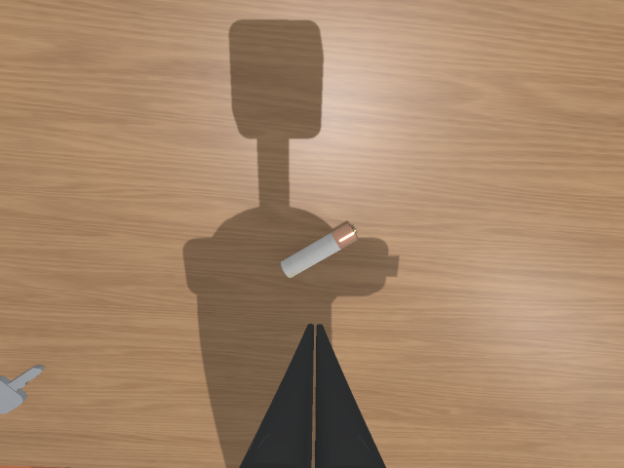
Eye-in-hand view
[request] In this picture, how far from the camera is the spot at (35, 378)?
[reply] about 22.2 centimeters
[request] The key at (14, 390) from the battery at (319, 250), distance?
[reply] about 22.1 centimeters
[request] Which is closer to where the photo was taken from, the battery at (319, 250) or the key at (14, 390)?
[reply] the battery
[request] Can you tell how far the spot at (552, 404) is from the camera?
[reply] about 23.9 centimeters
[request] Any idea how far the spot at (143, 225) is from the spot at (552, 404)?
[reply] about 29.2 centimeters
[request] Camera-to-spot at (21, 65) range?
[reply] about 15.8 centimeters
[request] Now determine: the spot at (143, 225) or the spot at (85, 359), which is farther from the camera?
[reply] the spot at (85, 359)
